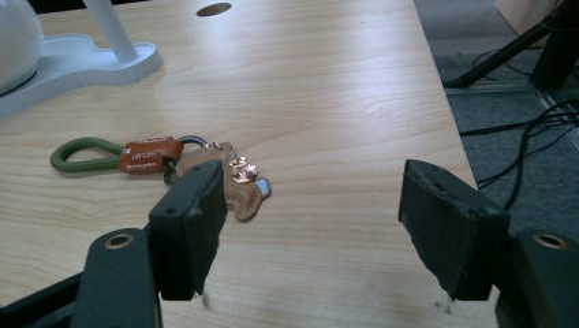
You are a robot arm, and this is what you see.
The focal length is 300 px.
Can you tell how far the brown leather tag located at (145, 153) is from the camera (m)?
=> Approx. 0.182 m.
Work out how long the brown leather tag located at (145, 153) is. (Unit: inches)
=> Approx. 1.6 in.
